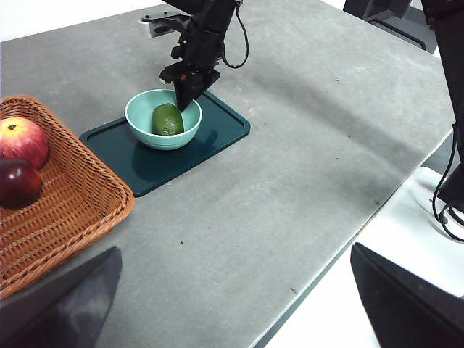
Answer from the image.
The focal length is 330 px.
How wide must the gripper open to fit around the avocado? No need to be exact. ~5 centimeters
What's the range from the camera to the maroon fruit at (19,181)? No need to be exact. ~41 centimeters
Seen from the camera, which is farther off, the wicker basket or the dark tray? the dark tray
